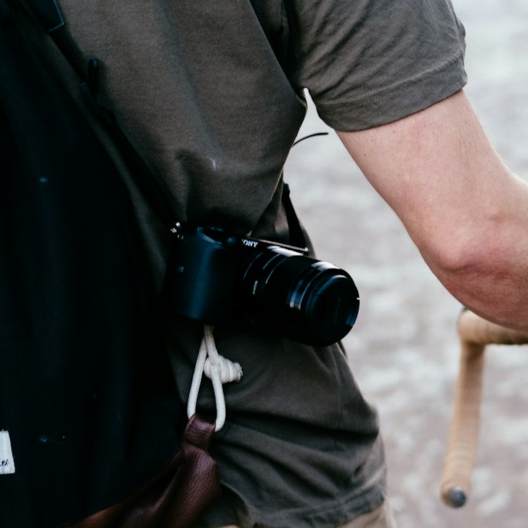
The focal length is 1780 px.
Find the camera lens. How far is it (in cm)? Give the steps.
Pixel: (299, 295)
Opposite edges: (245, 270), (353, 322)
Apparent size = √((353 - 245)² + (322 - 270)²) = 120 px
Actual size ≈ 8.5 cm
Distance = focal length · actual size / apparent size = 1780 · 8.5 / 120 = 126.1 cm
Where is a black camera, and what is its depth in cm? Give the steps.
Pixel: (258, 287)
Opposite edges: (168, 264), (356, 311)
Apparent size = √((356 - 168)² + (311 - 264)²) = 194 px
Actual size ≈ 13.7 cm
Distance = focal length · actual size / apparent size = 1780 · 13.7 / 194 = 125.7 cm
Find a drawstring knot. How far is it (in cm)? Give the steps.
Pixel: (213, 375)
Opposite edges: (211, 327), (217, 431)
Apparent size = √((217 - 211)² + (431 - 327)²) = 104 px
Actual size ≈ 7.5 cm
Distance = focal length · actual size / apparent size = 1780 · 7.5 / 104 = 128.4 cm
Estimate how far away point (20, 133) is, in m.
1.164
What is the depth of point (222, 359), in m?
1.289
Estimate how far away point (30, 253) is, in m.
1.178
